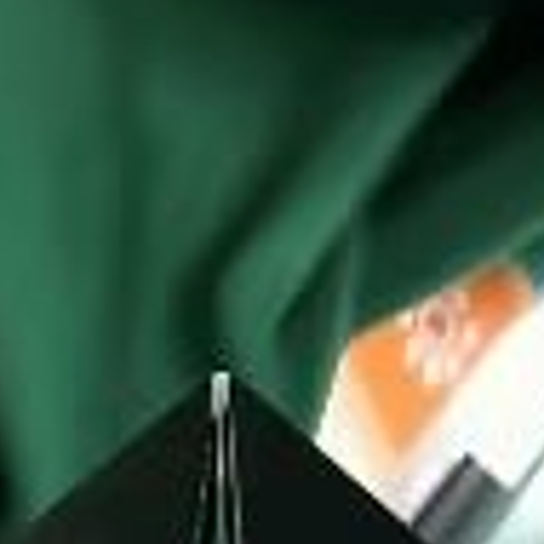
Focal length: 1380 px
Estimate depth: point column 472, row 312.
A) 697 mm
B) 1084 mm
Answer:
A)
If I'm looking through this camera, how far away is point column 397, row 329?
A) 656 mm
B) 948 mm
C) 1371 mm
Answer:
A)
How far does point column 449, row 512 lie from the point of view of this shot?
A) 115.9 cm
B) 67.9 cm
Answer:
B)
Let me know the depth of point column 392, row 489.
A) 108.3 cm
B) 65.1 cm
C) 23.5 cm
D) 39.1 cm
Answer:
B)
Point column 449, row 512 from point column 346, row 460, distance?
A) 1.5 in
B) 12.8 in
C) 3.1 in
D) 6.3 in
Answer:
C)
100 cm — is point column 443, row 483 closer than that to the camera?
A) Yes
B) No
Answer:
A)
